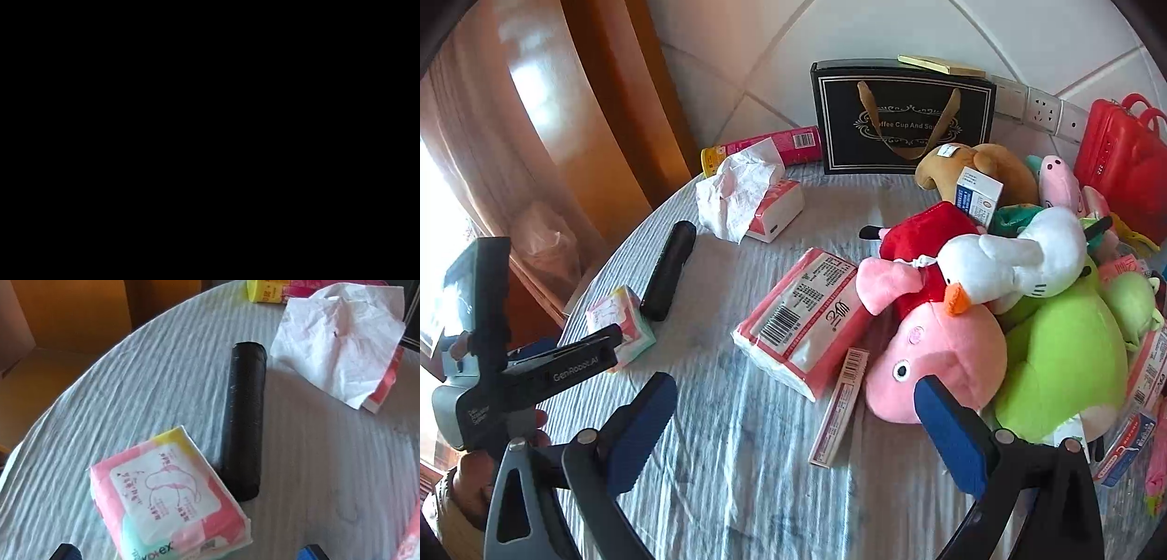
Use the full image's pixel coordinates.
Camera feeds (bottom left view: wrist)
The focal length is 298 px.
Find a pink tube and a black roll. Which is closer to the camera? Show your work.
Pink tube: pixel (302, 280), depth ≈ 30.6 cm
Black roll: pixel (243, 420), depth ≈ 21.1 cm
Depths: 21.1 < 30.6
Answer: black roll
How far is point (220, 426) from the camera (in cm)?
24.9
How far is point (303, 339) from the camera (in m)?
0.25
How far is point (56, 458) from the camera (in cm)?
23.7
